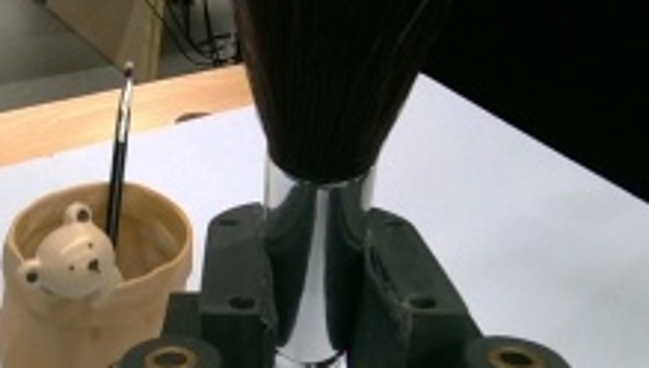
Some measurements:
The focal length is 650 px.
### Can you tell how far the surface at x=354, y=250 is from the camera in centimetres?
8.9 centimeters

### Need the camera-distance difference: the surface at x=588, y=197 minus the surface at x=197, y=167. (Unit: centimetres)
9.8 centimeters

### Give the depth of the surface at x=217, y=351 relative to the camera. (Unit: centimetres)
7.6 centimeters

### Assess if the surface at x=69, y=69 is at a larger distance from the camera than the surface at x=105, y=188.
Yep

